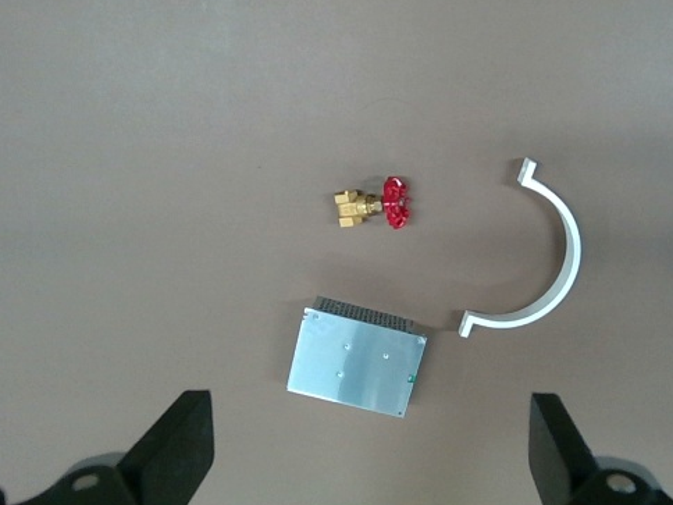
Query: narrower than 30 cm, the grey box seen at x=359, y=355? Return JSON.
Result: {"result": true}
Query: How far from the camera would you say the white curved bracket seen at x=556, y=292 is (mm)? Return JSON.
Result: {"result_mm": 565}
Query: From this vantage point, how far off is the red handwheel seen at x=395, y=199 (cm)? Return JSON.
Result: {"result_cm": 52.4}
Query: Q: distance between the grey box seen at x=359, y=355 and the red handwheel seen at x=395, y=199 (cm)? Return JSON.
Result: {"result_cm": 17.1}
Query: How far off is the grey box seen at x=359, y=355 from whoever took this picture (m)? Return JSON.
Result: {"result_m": 0.564}
